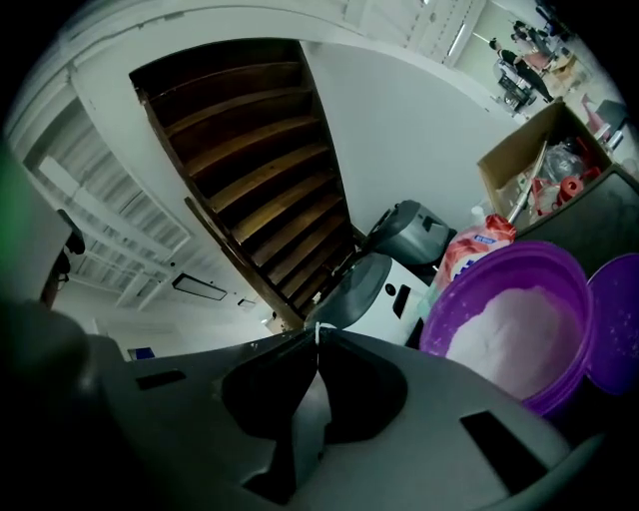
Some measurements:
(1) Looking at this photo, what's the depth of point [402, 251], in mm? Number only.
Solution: 920
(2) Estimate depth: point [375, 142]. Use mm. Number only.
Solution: 1029
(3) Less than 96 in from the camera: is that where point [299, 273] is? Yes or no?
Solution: Yes.
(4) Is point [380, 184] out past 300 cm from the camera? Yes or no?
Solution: No.
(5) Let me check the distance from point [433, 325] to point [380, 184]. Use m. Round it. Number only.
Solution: 1.43
